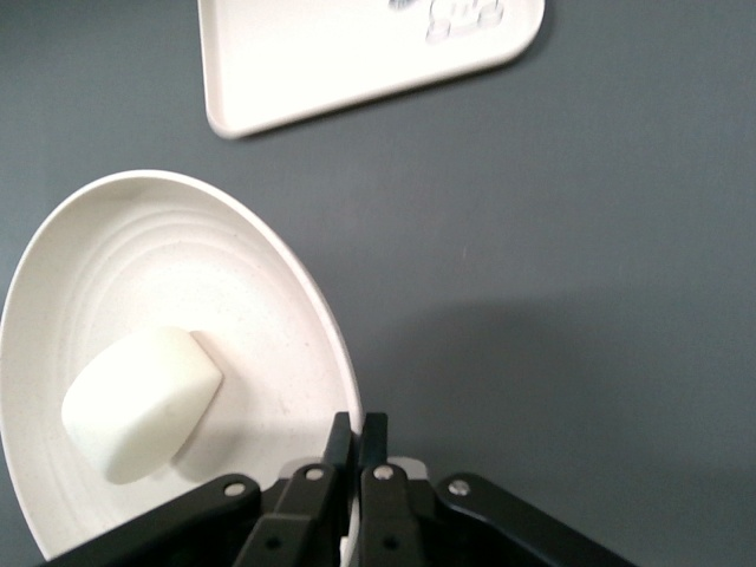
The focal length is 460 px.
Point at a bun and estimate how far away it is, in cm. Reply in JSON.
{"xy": [141, 403], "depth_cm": 16.2}
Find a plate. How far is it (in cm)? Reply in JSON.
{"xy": [177, 272], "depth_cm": 18.6}
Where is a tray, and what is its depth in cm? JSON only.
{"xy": [343, 53], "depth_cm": 38.5}
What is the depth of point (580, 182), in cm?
32.0
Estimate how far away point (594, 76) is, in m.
0.316
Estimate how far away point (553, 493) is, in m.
0.325
